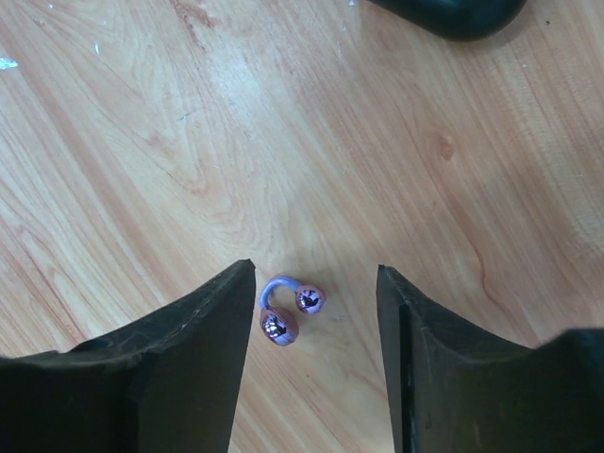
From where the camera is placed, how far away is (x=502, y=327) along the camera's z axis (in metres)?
0.163

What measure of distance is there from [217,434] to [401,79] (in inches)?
5.14

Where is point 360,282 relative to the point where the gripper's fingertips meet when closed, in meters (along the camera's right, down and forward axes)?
(0.020, 0.007, 0.022)

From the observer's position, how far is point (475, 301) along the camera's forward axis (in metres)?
0.163

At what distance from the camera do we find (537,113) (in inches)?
5.57

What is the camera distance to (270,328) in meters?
0.170

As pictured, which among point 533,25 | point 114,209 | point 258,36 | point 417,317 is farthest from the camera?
point 114,209

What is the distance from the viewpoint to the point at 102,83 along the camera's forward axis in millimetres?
176

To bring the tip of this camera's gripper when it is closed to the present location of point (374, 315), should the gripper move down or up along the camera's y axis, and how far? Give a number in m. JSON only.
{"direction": "down", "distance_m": 0.021}

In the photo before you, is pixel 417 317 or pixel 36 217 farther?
pixel 36 217

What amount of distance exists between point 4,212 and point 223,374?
162mm

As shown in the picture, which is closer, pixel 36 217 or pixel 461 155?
pixel 461 155

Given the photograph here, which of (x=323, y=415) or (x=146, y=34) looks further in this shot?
(x=323, y=415)

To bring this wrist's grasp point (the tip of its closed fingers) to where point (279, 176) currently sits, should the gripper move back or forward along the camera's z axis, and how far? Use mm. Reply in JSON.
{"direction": "forward", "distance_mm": 19}

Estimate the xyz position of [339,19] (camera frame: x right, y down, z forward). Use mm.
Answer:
(14, -77, 149)

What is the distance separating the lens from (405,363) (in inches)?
3.39

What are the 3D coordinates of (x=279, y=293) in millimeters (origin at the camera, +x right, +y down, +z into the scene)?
(-9, 30, 181)

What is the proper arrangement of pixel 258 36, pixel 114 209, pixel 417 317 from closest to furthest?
pixel 417 317 → pixel 258 36 → pixel 114 209

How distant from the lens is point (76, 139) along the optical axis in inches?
7.28

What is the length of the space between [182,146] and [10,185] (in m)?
0.090

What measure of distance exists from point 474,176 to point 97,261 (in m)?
0.173

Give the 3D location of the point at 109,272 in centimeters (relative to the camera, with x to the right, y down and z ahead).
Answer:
(-9.1, 2.2, 19.8)

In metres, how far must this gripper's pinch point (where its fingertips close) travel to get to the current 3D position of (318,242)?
0.025

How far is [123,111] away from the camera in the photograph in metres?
0.177

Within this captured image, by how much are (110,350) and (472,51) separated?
5.70 inches

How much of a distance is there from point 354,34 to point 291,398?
16.1cm

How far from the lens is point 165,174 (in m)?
0.180
